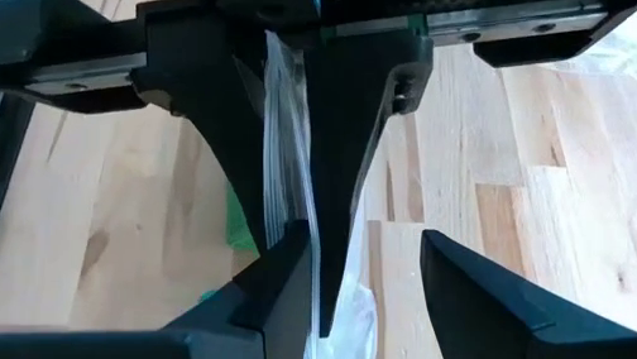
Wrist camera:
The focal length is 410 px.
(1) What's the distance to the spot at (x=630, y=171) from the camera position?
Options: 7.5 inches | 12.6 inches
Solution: 12.6 inches
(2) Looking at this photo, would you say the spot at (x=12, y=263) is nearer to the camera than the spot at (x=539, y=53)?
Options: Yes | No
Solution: No
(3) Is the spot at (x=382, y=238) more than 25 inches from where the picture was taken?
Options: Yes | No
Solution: No
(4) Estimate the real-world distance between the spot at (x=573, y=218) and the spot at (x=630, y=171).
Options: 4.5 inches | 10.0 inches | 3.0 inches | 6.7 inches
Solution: 3.0 inches
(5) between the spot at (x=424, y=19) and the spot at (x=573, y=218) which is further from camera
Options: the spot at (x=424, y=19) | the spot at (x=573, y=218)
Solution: the spot at (x=573, y=218)
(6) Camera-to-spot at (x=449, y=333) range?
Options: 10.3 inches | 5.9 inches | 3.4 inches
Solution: 3.4 inches
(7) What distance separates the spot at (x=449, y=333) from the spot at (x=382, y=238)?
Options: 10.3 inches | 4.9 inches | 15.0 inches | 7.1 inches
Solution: 7.1 inches
